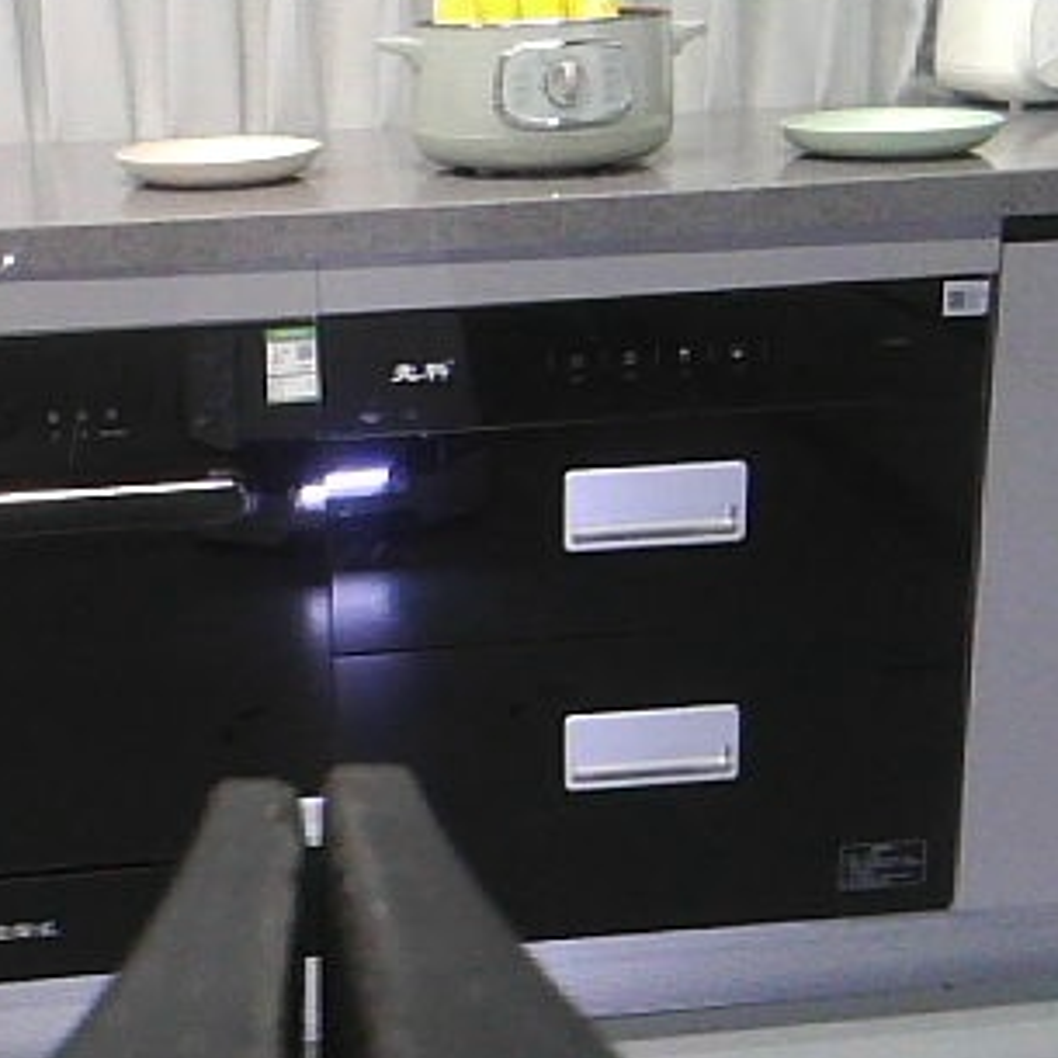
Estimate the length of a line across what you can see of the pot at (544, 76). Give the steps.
Actual size ≈ 12.8 cm
Endpoints: (540, 22), (552, 171)
Size in pixels = √((552 - 540)² + (171 - 22)²) = 149 px
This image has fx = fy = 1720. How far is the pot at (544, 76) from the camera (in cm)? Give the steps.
Depth = focal length · actual size / size in pixels = 1720 · 12.8 / 149 = 147.8 cm
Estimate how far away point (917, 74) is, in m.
2.04
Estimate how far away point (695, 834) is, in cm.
163.5
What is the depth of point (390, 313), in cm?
145.8
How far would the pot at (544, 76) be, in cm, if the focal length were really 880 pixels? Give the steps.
Depth = focal length · actual size / size in pixels = 880 · 12.8 / 149 = 75.6 cm
